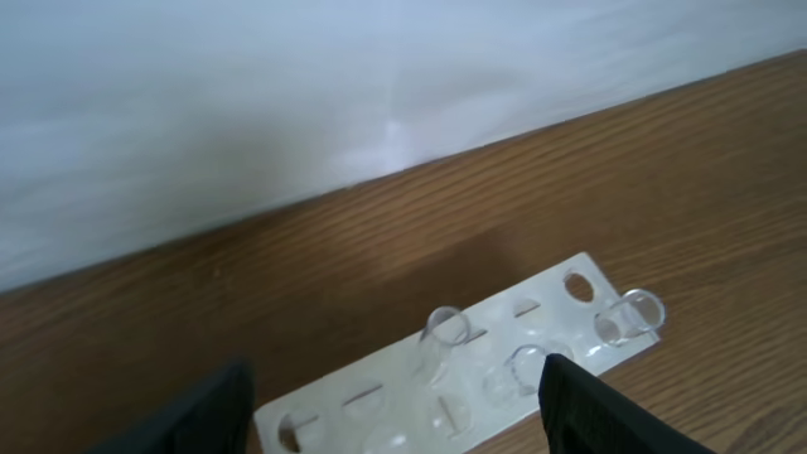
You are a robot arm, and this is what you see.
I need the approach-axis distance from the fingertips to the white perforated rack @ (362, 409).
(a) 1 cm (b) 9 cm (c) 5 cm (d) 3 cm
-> c
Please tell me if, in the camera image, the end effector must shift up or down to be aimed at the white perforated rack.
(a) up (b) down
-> b
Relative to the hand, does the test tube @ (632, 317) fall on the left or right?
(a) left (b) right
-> b
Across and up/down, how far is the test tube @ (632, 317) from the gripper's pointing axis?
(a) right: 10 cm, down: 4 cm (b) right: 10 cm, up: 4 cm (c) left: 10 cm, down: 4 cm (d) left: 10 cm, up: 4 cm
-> a
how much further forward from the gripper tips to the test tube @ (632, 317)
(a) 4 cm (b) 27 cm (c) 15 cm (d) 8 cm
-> d
